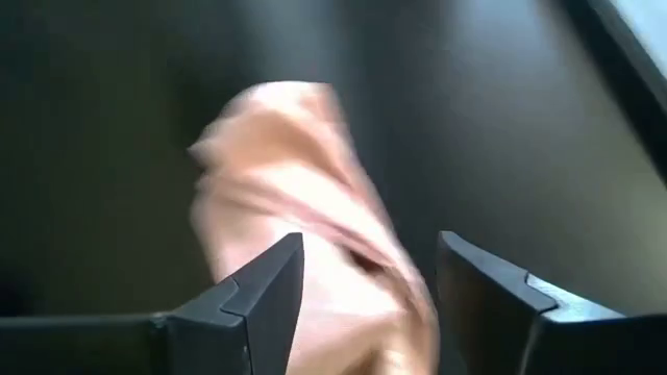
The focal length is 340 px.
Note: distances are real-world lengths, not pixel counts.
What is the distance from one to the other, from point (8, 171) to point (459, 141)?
0.300 meters

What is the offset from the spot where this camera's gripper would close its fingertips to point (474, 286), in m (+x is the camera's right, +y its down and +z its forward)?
(0.021, 0.004, -0.030)

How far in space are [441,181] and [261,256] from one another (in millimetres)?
197

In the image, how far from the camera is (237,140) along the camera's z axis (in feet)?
0.617

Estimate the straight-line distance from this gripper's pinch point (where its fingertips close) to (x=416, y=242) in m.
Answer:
0.137

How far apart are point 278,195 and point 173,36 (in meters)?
0.155

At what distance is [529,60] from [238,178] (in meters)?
0.281

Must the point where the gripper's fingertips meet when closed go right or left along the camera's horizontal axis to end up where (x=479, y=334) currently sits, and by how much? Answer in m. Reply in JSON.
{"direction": "right", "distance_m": 0.021}

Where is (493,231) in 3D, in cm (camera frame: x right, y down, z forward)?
(11.1, 3.1, 24.7)

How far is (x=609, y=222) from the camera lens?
0.258m

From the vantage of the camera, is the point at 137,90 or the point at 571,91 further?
the point at 571,91

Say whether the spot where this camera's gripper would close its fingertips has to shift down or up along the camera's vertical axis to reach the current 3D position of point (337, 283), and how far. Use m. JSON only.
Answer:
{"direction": "down", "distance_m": 0.026}

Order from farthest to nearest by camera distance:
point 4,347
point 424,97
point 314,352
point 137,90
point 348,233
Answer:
1. point 424,97
2. point 137,90
3. point 348,233
4. point 314,352
5. point 4,347

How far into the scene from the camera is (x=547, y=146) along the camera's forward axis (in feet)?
0.907

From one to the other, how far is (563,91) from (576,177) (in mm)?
83

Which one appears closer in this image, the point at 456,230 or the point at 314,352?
the point at 314,352

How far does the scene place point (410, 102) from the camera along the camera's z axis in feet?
0.911

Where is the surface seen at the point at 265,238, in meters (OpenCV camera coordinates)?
(-0.037, 0.024, 0.169)

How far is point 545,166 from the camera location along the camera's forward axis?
10.61 inches

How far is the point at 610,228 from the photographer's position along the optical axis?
10.07 inches

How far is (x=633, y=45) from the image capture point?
1.005 ft

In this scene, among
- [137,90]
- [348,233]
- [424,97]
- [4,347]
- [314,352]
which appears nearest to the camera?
[4,347]

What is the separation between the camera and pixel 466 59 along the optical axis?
300 millimetres

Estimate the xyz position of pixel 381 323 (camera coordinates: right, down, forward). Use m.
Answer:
(0.019, 0.062, 0.157)

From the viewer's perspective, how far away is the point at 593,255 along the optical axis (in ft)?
0.811

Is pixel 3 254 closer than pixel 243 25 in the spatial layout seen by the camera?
Yes

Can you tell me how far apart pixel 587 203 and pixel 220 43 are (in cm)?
30.1
